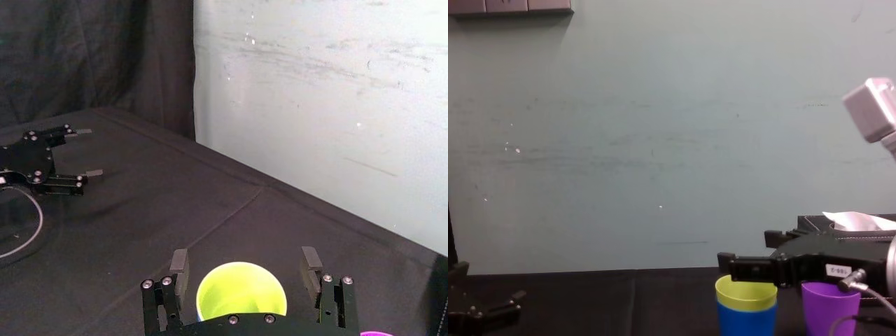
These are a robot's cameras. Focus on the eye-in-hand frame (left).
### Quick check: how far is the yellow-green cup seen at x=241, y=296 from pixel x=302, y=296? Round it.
approximately 0.10 m

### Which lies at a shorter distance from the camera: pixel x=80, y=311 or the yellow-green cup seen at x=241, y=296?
the yellow-green cup seen at x=241, y=296

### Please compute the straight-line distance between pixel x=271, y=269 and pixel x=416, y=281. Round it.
approximately 0.17 m

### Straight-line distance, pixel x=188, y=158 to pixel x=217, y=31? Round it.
approximately 0.45 m

